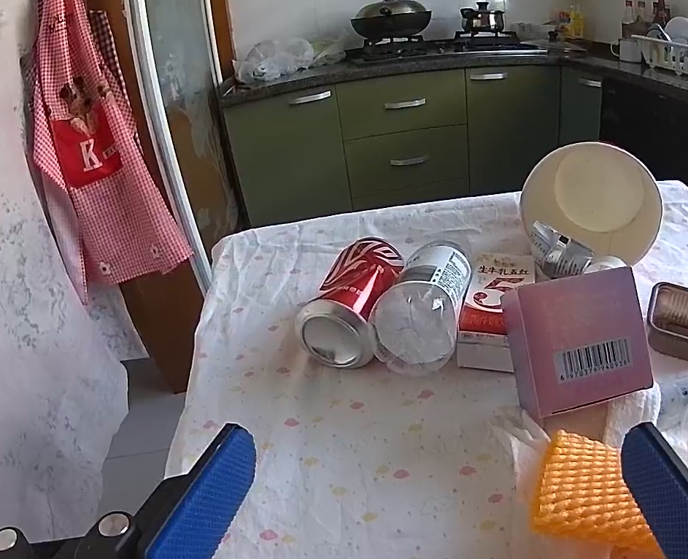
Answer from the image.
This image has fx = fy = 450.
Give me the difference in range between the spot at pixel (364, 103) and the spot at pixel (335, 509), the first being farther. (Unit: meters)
How much farther the spot at pixel (364, 103) is than the spot at pixel (335, 509) from the camera: 1.265 m.
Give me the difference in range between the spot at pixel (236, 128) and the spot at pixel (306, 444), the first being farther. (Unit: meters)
How much farther the spot at pixel (236, 128) is than the spot at pixel (306, 444) from the camera: 1.216 m.
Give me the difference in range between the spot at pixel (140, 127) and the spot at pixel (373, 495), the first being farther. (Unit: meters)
How much farther the spot at pixel (140, 127) is than the spot at pixel (373, 495) from the camera: 0.649 m.
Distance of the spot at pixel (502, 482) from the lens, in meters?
The spot at pixel (502, 482) is at a depth of 0.239 m.
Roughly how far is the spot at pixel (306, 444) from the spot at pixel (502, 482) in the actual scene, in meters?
The spot at pixel (502, 482) lies at a distance from the spot at pixel (306, 444) of about 0.132 m.
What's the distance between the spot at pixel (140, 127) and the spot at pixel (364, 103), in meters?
Going straight from the spot at pixel (140, 127) to the spot at pixel (364, 103) covers 0.855 m.
